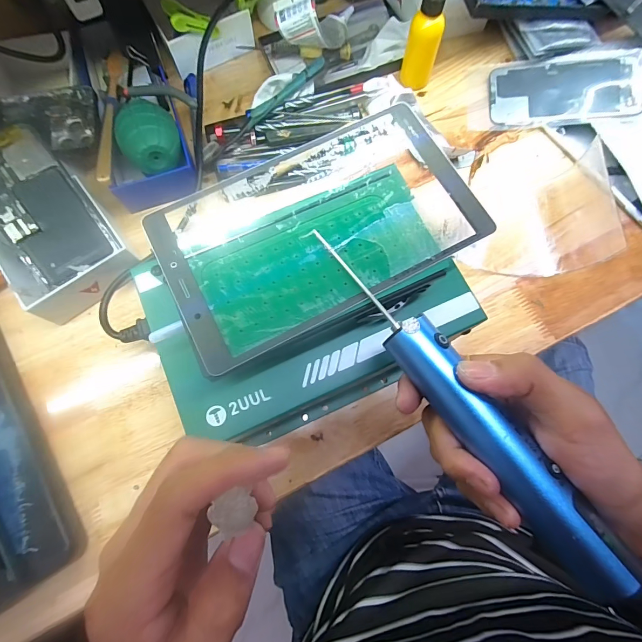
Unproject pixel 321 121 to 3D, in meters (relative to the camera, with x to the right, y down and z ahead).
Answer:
(0.001, -0.214, 0.382)

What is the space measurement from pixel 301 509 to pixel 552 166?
0.495 meters

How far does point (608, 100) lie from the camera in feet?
1.311

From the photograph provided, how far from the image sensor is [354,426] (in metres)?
0.329

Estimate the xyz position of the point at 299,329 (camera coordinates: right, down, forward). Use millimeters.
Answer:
(-13, 5, 218)

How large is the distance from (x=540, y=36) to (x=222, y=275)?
0.462m

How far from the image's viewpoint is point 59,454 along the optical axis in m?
0.315

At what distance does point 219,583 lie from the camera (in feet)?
0.449

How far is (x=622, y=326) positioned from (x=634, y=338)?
50mm

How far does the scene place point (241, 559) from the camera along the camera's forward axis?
14.6 centimetres

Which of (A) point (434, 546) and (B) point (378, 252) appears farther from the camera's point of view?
(A) point (434, 546)

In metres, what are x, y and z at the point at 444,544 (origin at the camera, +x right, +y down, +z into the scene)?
(0.117, 0.213, 0.339)

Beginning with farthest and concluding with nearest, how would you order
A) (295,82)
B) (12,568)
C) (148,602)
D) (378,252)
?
(295,82)
(12,568)
(378,252)
(148,602)

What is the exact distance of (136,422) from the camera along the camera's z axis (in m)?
0.334

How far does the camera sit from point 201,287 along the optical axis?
0.731 feet

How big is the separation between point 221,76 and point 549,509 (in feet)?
1.700

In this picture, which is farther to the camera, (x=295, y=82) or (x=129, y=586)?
(x=295, y=82)

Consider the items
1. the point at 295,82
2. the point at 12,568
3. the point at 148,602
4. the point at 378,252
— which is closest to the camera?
the point at 148,602

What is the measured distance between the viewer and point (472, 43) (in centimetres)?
44.1

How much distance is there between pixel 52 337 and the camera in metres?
0.352

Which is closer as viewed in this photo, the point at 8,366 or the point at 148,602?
the point at 148,602

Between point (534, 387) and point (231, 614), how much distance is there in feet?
0.522

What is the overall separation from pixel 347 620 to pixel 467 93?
0.551 meters
